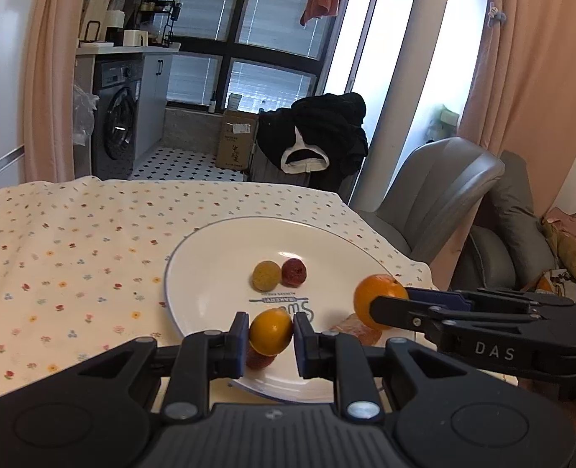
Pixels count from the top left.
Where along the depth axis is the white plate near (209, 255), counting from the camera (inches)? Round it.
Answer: 11 inches.
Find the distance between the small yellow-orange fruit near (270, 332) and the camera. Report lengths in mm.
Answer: 132 millimetres.
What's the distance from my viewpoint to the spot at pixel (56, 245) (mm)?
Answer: 252 millimetres.
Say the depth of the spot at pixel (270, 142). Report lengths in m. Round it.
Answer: 1.13 metres.
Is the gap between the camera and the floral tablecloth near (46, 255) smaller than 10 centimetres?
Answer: No.
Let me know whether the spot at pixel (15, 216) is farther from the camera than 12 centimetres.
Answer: Yes.
